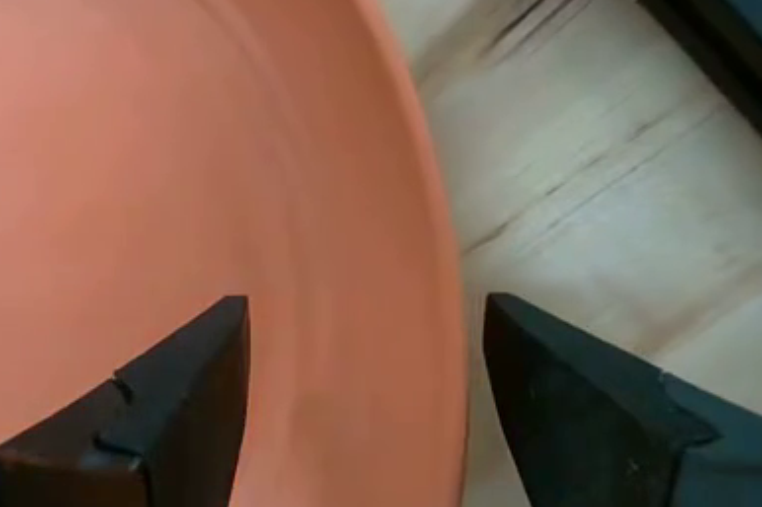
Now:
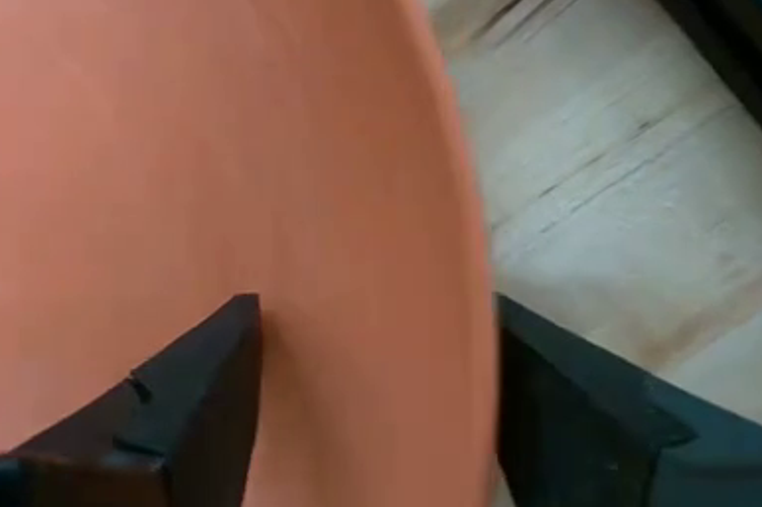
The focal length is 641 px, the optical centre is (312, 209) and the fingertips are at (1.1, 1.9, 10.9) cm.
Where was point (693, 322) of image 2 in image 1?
[694, 307]
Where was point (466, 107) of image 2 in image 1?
[471, 119]
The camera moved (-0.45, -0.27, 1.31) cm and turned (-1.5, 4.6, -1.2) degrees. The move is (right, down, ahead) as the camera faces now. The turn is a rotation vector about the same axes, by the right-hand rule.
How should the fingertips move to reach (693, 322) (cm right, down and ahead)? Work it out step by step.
In image 1: (694, 307)
Lens distortion: small
Corrected for the turn = (694, 307) rotated by (1.5, -4.6, 1.2) degrees = (624, 293)
Disparity in x = 624 − 693 = -69 px
Pixels from centre = 624 − 312 = 312 px
Depth = (focal length × move right − pixels from centre × move ahead) / disparity = (641 × (-0.45) − 312 × 1.31) / (-69) = (-288.45 − 408.72) / (-69) = -697.17 / (-69) = 10.1 cm
Right of the camera = (x − centre x) × depth / focal length = (693 − 312) × 10.1 / 641 = 6.0 cm
Down from the camera = (y − centre y) × depth / focal length = (322 − 209) × 10.1 / 641 = 1.8 cm
Offset = (right, down, depth) − fingertips = (6.0, 1.8, 10.1) − (1.1, 1.9, 10.9) = (4.9, -0.1, -0.8) cm
Would the fingertips close on that exact spot? no
